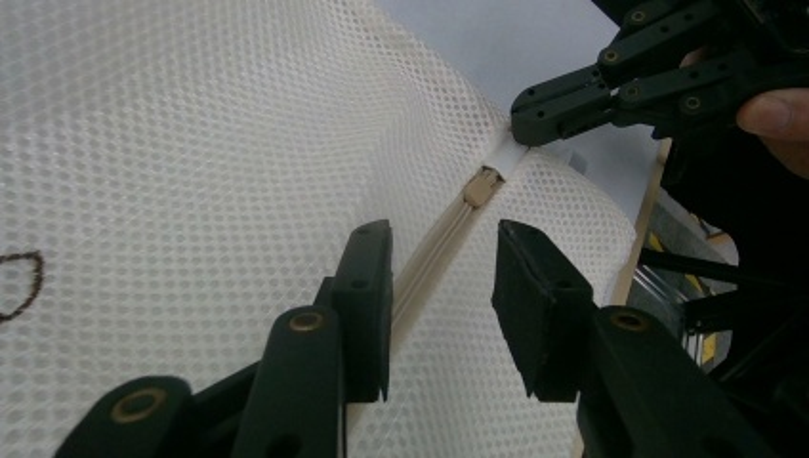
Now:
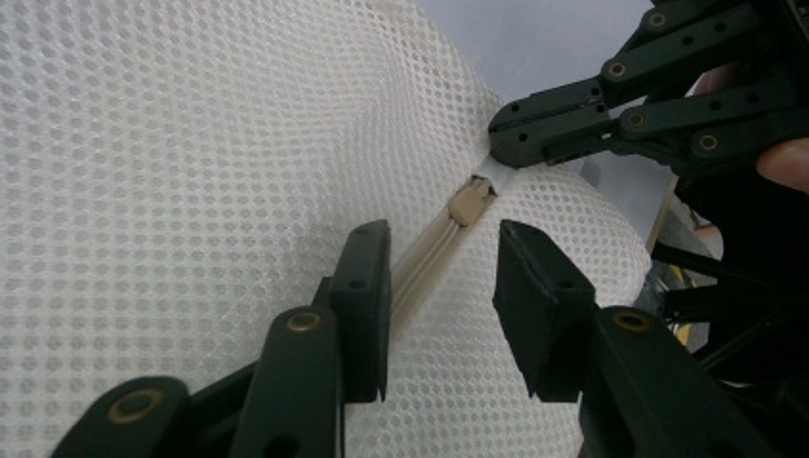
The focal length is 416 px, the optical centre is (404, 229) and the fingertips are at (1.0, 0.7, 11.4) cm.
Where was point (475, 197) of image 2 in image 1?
[485, 185]
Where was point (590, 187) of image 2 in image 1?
[579, 174]
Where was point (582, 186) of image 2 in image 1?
[572, 173]
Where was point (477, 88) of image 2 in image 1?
[480, 100]
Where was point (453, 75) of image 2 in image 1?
[459, 92]
